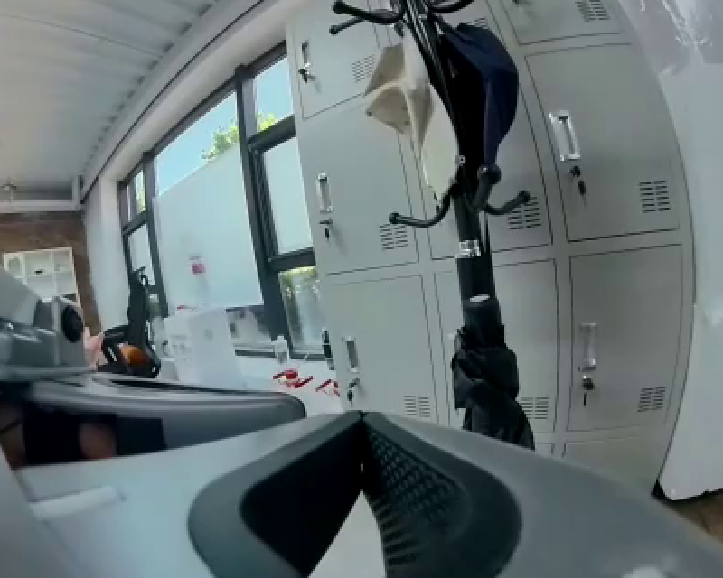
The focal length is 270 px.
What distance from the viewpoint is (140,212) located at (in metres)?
2.688

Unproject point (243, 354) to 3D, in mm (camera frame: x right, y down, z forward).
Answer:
(-960, 538, 2098)

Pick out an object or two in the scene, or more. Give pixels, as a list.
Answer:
- umbrella [488,365]

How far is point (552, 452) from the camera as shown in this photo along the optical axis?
525 millimetres

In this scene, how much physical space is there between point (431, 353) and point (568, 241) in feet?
1.281

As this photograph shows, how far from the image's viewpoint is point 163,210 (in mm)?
2442

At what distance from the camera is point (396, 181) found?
1.977ft

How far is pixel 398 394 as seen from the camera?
0.691m

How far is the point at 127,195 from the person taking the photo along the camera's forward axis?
2848 millimetres

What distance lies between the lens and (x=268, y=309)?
1.878m

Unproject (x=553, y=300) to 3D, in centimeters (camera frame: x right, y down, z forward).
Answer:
(39.5, 2.6, 49.1)

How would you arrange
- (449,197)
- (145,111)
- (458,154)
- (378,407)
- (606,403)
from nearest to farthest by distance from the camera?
1. (458,154)
2. (449,197)
3. (606,403)
4. (378,407)
5. (145,111)

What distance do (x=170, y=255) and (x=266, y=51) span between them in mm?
2076

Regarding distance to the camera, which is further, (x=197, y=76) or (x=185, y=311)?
(x=197, y=76)

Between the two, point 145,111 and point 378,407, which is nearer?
point 378,407

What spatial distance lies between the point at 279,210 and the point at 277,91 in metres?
0.893

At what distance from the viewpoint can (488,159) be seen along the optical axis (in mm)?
297

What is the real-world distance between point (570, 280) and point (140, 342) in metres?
2.598
